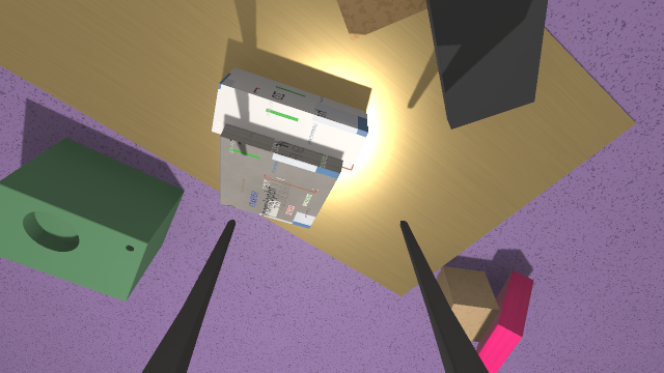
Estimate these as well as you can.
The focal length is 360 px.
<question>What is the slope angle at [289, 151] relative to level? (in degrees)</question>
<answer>64</answer>
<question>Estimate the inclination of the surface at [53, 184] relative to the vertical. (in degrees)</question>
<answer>0</answer>
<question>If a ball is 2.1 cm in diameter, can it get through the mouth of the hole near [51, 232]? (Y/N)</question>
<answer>Y</answer>
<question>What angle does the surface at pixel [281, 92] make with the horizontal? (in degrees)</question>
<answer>90</answer>
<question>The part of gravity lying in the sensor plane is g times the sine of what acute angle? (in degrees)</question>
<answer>34</answer>
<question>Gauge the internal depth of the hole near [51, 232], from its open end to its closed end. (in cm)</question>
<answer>1.1</answer>
